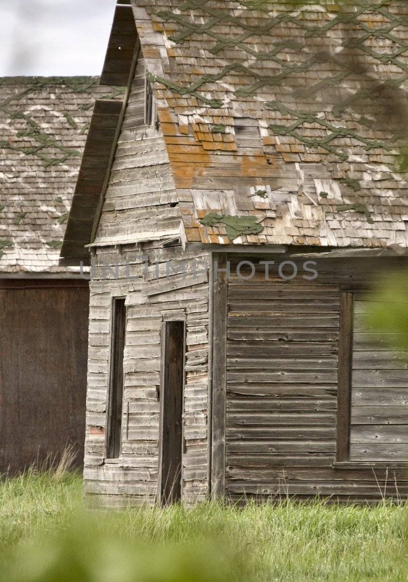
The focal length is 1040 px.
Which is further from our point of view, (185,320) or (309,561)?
(185,320)

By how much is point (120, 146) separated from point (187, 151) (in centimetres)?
235

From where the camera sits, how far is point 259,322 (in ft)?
35.7

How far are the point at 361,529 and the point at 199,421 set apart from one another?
234 cm

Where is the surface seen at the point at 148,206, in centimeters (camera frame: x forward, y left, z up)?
(1229, 66, 100)

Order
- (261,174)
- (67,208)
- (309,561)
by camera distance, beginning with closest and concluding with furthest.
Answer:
(309,561)
(261,174)
(67,208)

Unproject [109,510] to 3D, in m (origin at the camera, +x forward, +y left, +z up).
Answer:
(1.43, 0.13, -0.30)

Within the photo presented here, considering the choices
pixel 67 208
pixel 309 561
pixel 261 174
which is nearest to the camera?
pixel 309 561

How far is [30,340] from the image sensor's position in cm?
1515

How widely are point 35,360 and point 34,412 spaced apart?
2.50 ft

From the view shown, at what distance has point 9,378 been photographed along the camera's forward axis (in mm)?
15076

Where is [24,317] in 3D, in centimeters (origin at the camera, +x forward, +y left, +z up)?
(1517, 262, -38)

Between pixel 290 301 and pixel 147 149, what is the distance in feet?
9.00

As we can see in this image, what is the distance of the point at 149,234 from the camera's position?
12125 millimetres

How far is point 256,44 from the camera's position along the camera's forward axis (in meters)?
11.8

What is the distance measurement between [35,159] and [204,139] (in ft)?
20.4

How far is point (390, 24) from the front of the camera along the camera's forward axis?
1218 centimetres

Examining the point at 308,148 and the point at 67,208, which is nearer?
the point at 308,148

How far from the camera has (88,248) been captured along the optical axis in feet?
45.9

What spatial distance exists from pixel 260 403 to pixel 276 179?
2.35 m

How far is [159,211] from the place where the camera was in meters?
12.0

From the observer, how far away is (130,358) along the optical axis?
40.5 ft
